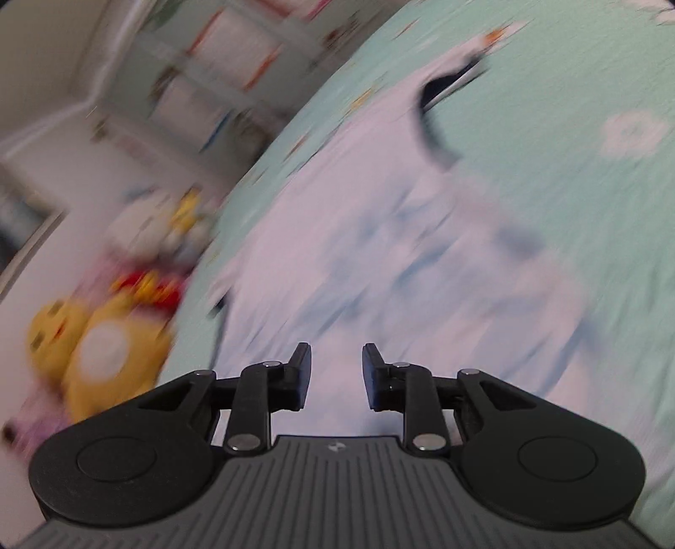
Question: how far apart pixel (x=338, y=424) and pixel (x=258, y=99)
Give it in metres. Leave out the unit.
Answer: 2.521

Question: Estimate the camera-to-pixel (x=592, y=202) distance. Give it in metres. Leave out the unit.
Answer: 0.132

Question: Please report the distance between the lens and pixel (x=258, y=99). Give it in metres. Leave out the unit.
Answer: 2.137

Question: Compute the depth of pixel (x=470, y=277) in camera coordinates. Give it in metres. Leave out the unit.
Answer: 0.181

